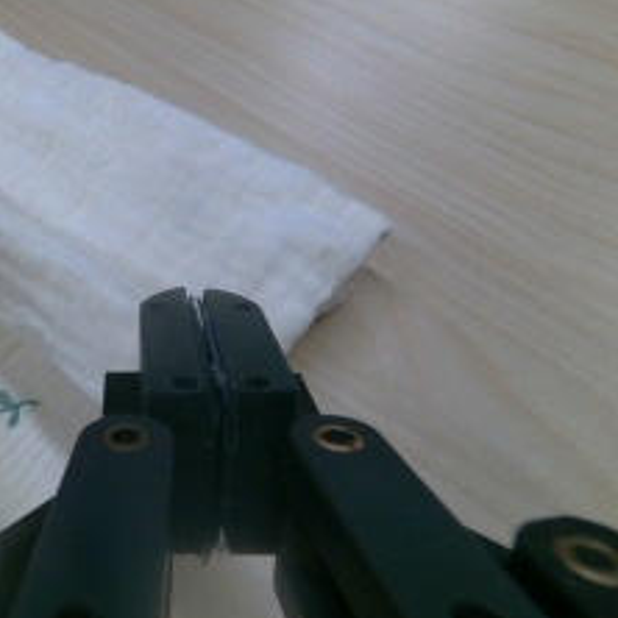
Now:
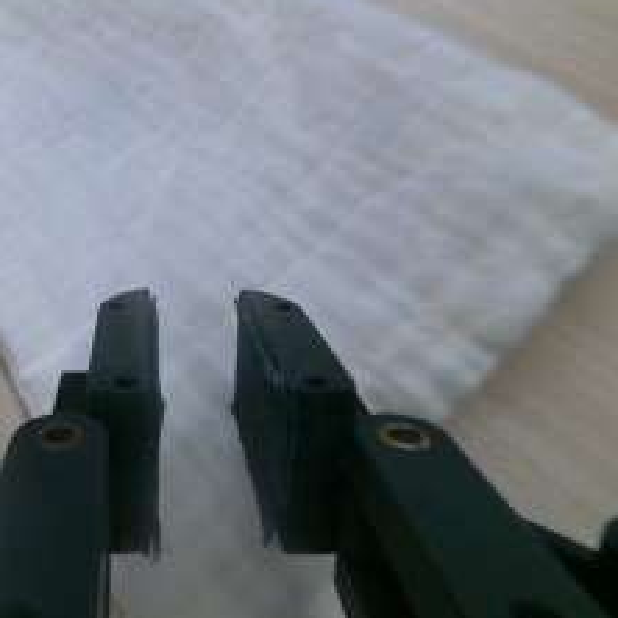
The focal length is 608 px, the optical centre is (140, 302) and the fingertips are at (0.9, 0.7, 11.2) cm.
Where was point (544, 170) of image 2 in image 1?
[301, 229]
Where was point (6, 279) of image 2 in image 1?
out of view
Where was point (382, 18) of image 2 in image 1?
[189, 122]
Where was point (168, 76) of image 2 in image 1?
[33, 172]
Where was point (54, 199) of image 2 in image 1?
out of view
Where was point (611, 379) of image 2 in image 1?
[346, 395]
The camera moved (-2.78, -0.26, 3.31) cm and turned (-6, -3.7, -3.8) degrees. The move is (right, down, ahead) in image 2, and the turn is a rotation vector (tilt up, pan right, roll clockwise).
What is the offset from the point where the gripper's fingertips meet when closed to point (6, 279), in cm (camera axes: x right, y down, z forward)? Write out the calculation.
In image 1: out of view, so can't triangulate
Depth ~ 15.2 cm
Right of the camera = (x - centre x) * depth / focal length = (6 - 140) * 15.2 / 608 = -3.4 cm
Down from the camera = (y - centre y) * depth / focal length = (279 - 302) * 15.2 / 608 = -0.6 cm
From the fingertips = (right, down, depth) - fingertips = (-3.4, -0.6, 15.2) - (0.9, 0.7, 11.2) = (-4.3, -1.3, 4.0) cm
Is that point where the fingertips would close? no
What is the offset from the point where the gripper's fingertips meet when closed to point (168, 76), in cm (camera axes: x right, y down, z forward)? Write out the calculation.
In image 1: (33, 172)
Lens distortion: small
Corrected for the turn = (33, 172) rotated by (6, 3.7, 3.8) degrees = (82, 99)
Parallax in x = 82 - 168 = -86 px
Pixels from centre = 82 - 140 = -58 px
Depth = (focal length * move right - pixels from centre * move ahead) / parallax = (608 * (-2.78) - (-58) * 3.31) / (-86) = (-1690.24 - (-191.98)) / (-86) = -1498.26 / (-86) = 17.4 cm
Right of the camera = (x - centre x) * depth / focal length = (168 - 140) * 17.4 / 608 = 0.8 cm
Down from the camera = (y - centre y) * depth / focal length = (76 - 302) * 17.4 / 608 = -6.5 cm
From the fingertips = (right, down, depth) - fingertips = (0.8, -6.5, 17.4) - (0.9, 0.7, 11.2) = (-0.1, -7.2, 6.2) cm
Is that point where the fingertips would close? no
